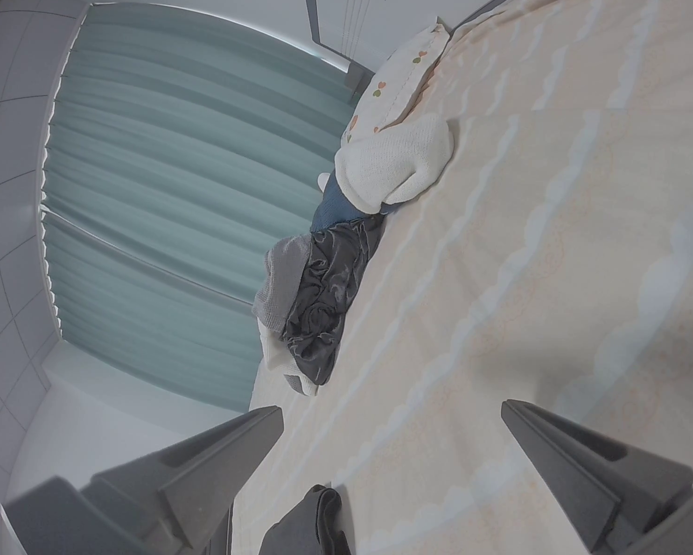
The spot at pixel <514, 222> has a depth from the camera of 5.1 in.
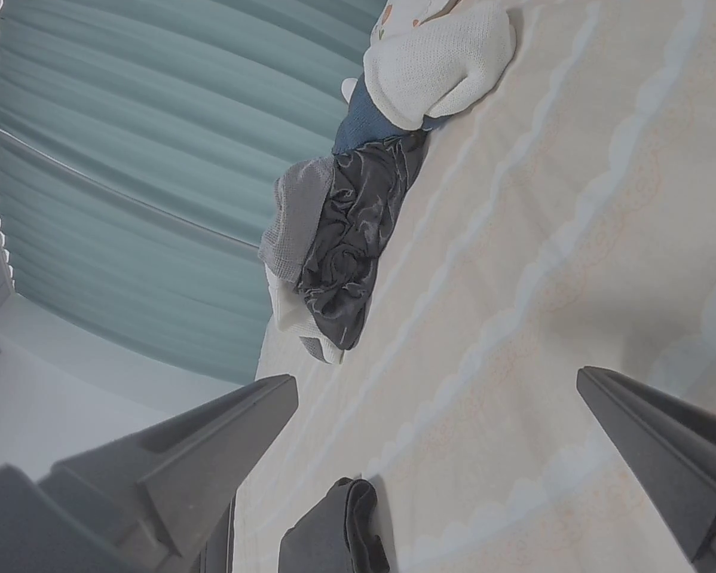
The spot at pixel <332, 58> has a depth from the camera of 48.0 in.
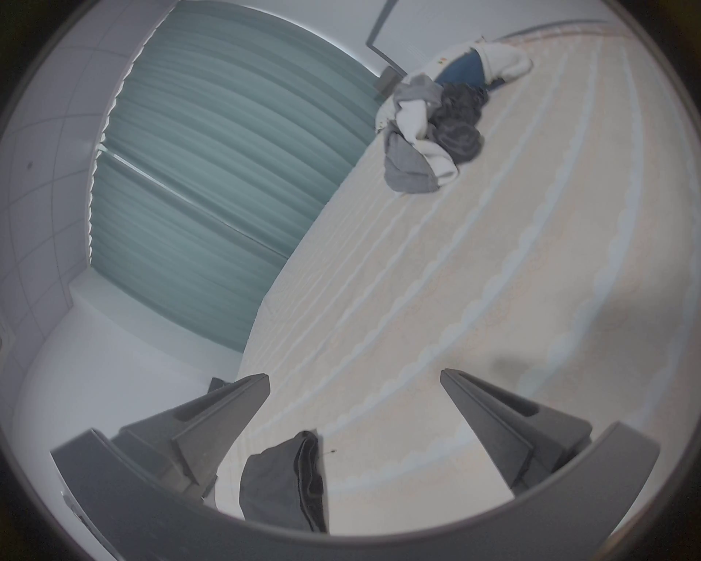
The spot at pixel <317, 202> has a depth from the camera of 58.5 in.
